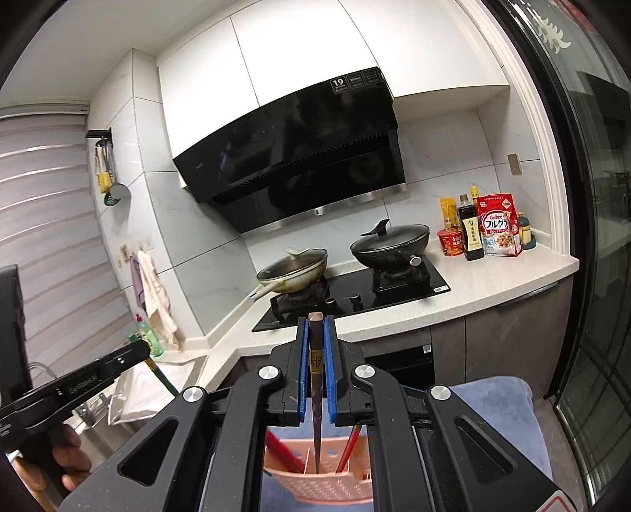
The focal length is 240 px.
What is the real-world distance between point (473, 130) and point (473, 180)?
0.27 metres

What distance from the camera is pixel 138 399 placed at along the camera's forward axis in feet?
1.82

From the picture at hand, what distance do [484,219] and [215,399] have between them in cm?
107.5

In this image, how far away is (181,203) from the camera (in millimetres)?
922

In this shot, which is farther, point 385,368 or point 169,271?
point 169,271

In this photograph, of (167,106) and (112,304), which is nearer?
(167,106)

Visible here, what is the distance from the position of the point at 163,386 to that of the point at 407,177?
1369 mm

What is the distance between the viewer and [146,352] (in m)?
0.17

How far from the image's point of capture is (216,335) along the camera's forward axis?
93.2 cm

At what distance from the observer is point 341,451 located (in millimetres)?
293

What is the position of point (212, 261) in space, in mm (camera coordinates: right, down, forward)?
(-484, -16, 1057)

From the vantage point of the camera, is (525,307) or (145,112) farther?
(145,112)

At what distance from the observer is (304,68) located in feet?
2.21

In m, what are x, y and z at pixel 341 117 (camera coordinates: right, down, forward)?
(0.085, -0.515, 0.738)

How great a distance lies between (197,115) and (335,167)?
2.137 feet

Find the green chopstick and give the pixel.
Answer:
(163, 378)

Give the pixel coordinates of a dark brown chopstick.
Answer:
(316, 398)

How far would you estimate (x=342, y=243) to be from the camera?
1.26 m

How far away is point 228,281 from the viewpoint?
1146mm
